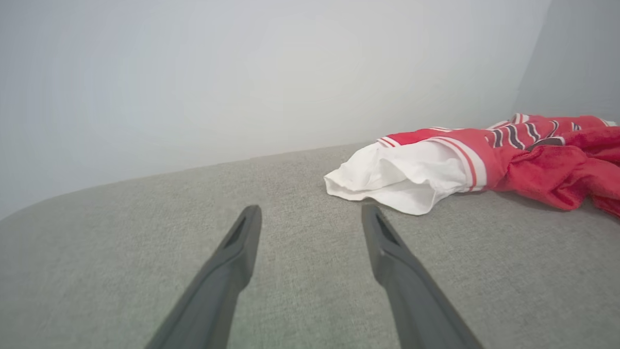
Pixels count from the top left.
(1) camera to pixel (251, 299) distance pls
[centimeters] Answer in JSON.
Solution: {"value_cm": 17.2}
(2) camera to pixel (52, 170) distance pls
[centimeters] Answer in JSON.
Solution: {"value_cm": 41.6}
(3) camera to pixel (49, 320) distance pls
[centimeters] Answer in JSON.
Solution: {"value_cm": 17.5}
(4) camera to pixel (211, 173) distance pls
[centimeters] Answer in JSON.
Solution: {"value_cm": 32.3}
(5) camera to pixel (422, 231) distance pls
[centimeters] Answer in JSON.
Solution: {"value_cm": 20.7}
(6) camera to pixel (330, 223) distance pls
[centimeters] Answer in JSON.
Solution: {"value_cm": 22.4}
